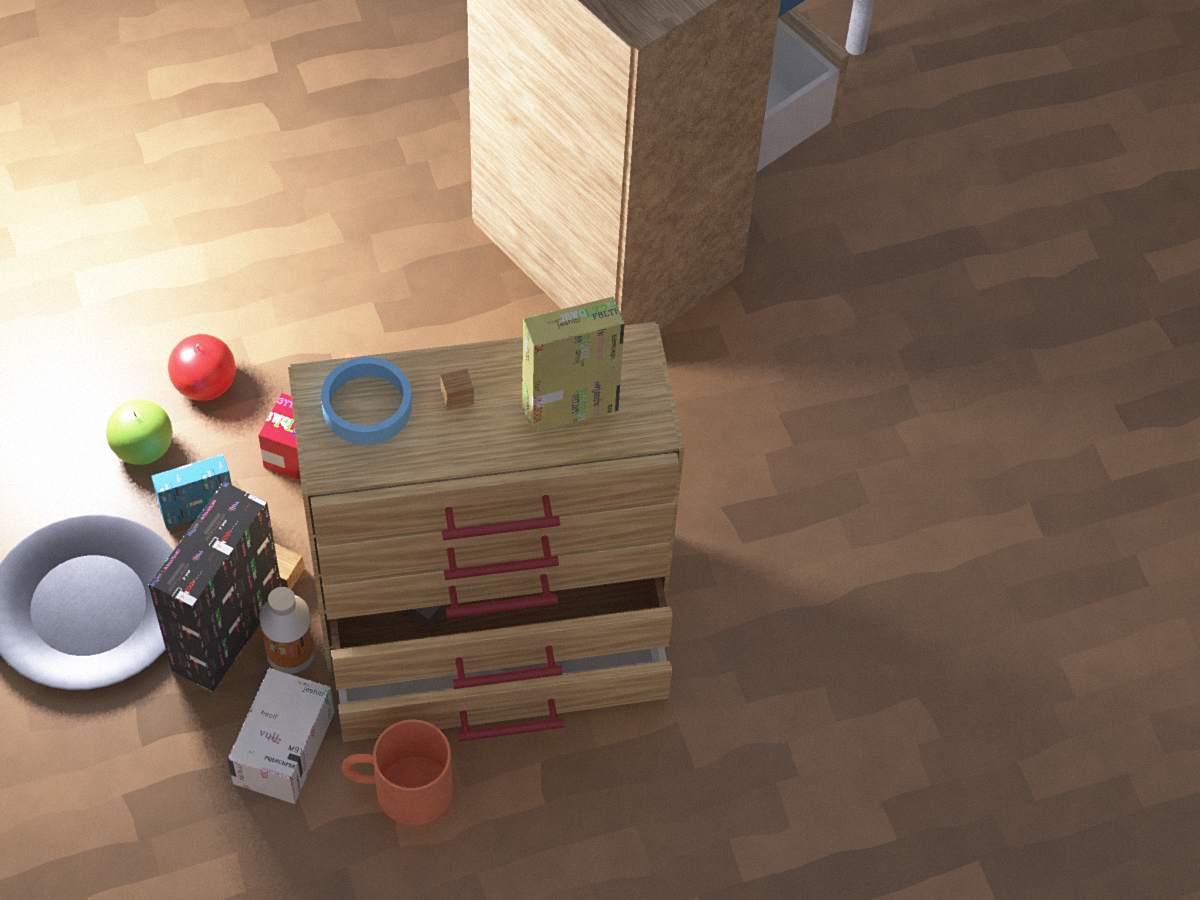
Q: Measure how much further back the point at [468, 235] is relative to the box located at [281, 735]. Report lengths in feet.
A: Estimated 1.5 feet.
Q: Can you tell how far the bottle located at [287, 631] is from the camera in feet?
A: Its depth is about 8.7 feet.
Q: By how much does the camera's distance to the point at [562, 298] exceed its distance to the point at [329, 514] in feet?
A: It's 2.0 feet deeper.
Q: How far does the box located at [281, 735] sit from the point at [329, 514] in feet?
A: Straight line: 1.1 feet.
